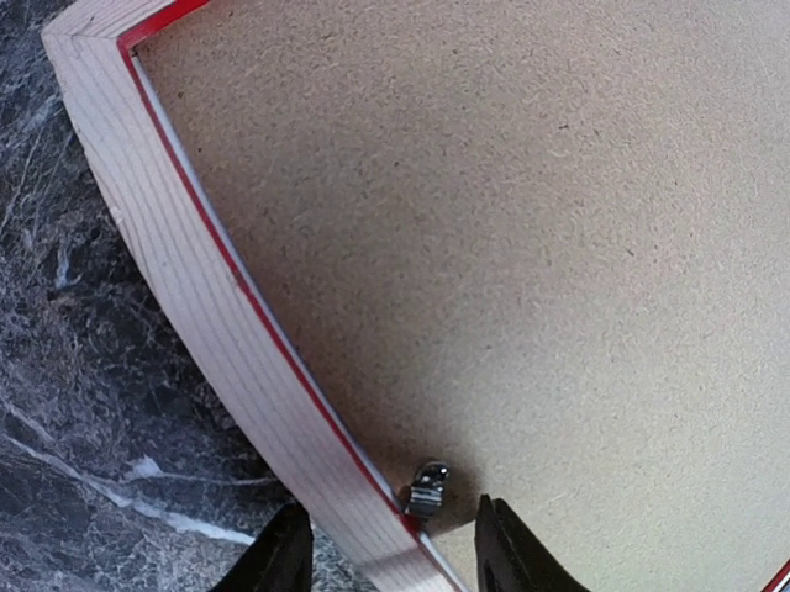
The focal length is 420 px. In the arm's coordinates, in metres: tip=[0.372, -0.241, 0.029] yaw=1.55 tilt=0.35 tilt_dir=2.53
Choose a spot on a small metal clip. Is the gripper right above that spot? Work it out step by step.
Small metal clip: pixel (424, 496)
Spot straight below the gripper: (394, 521)
Offset right in the picture ≈ 0.008 m
Offset up in the picture ≈ 0.005 m
Picture right, in the arm's axes = (cos(yaw), sin(yaw)) = (cos(1.55), sin(1.55)) = (0.021, 1.000)
Picture up, in the arm's axes = (-sin(yaw), cos(yaw)) = (-1.000, 0.021)
Move = offset right · picture right + offset up · picture up = 0.008 · (0.021, 1.000) + 0.005 · (-1.000, 0.021) = (-0.005, 0.008) m
New position = tip + move = (0.372, -0.241) + (-0.005, 0.008) = (0.367, -0.233) m
Distance to move = √((-0.005)² + 0.008²) = 0.009 m
Lined up (within 0.02 m)? 0.009 < 0.02, so yes
